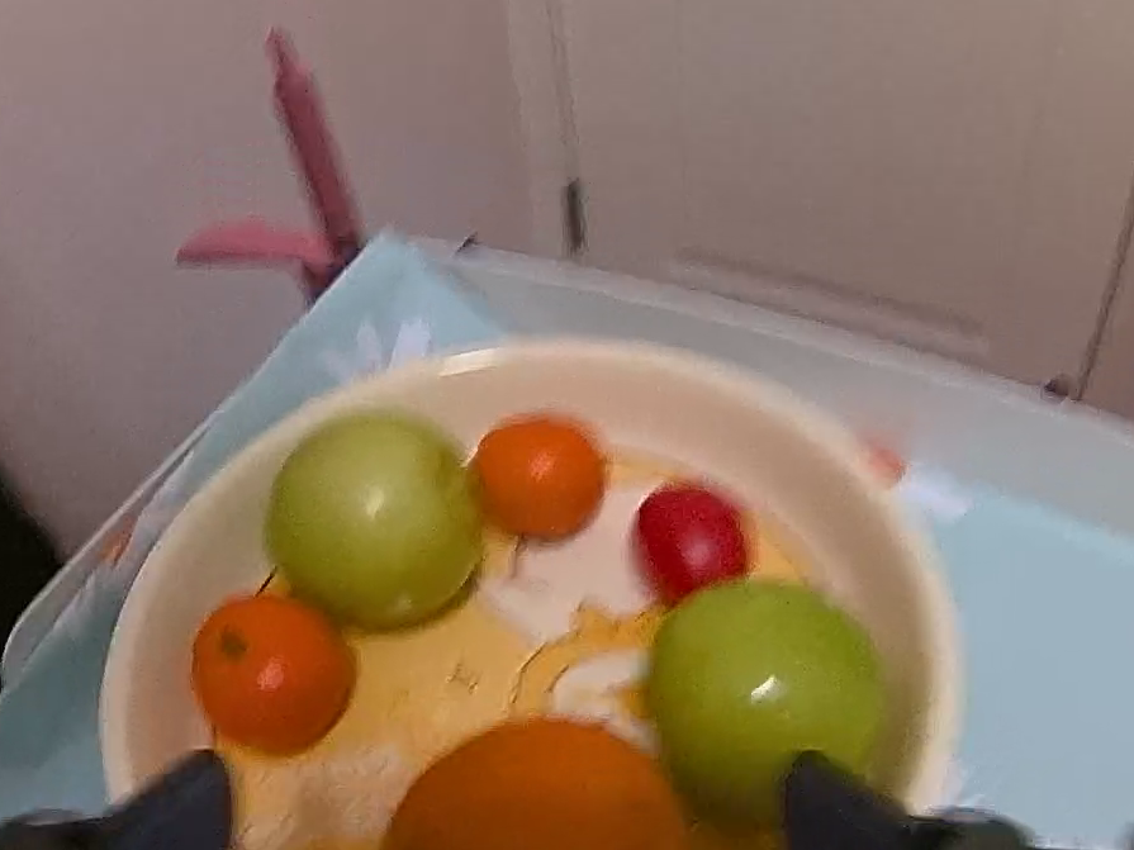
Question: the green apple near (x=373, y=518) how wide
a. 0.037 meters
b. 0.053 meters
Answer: b. 0.053 meters

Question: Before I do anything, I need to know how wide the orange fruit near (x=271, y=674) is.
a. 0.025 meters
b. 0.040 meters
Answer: b. 0.040 meters

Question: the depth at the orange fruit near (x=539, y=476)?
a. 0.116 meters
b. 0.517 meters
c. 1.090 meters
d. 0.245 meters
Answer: d. 0.245 meters

